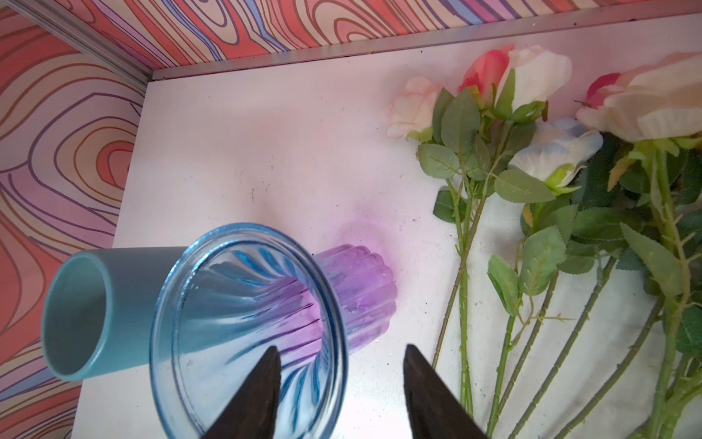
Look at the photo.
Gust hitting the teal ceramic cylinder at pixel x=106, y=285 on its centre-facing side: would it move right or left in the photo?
Left

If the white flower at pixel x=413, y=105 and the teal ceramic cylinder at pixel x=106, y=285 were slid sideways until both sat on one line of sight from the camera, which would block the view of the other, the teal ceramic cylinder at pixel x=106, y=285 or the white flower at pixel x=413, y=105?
The teal ceramic cylinder

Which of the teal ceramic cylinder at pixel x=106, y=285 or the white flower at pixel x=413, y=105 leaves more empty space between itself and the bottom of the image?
The white flower

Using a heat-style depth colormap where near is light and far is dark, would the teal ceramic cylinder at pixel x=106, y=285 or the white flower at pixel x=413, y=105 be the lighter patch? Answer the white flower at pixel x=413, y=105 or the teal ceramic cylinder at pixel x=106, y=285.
The teal ceramic cylinder

